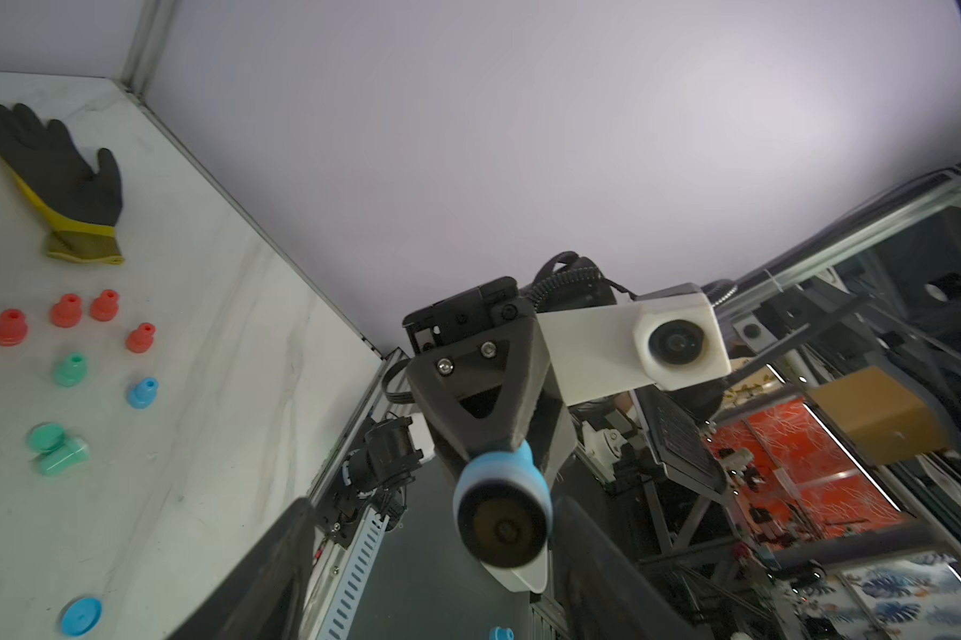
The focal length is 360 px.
What vertical correction in the tool frame aligns the tool tip with the loose round blue cap near column 80, row 615?
A. up 28.5 centimetres
B. down 28.5 centimetres
=> B
Does the end effector have to travel left to line up with the loose round blue cap near column 80, row 615?
A. No
B. Yes
=> B
How far does the arm still need to advance before the fingertips are even with the loose round blue cap near column 80, row 615?
A. 37.2 centimetres
B. 25.0 centimetres
C. 16.8 centimetres
D. 11.3 centimetres
=> D
